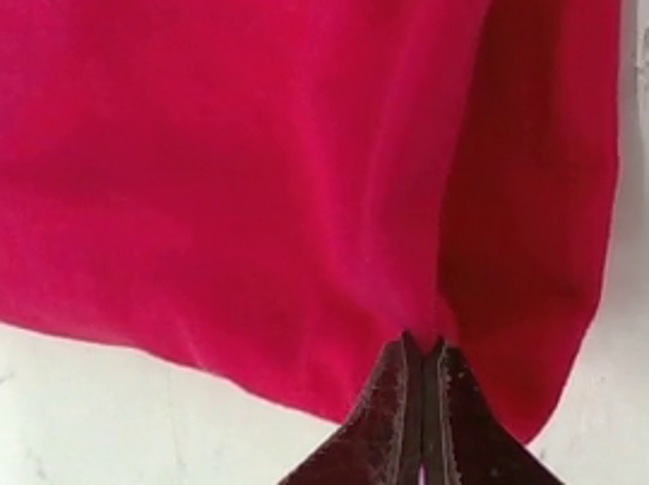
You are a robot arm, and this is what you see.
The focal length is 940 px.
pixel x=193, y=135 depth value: 19.6 cm
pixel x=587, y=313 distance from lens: 16.7 cm
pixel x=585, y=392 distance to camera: 17.9 cm
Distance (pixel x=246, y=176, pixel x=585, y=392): 8.0 cm
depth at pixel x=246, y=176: 19.1 cm
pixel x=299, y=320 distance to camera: 19.0 cm
